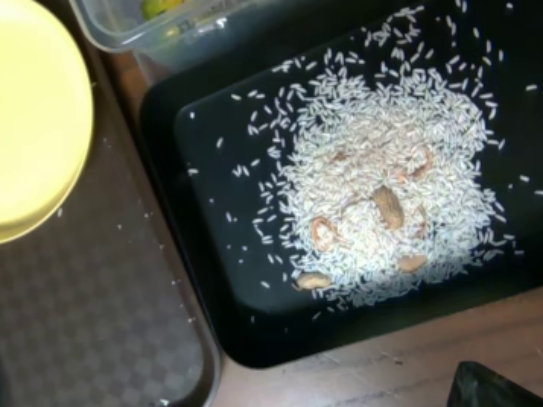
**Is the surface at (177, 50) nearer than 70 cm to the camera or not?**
yes

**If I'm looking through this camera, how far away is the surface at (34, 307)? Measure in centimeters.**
34.9

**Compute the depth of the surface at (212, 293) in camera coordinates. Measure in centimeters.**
32.5

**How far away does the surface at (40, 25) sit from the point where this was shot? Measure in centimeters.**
33.6

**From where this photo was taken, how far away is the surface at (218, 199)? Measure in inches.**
13.1

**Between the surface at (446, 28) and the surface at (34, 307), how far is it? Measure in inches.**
13.3

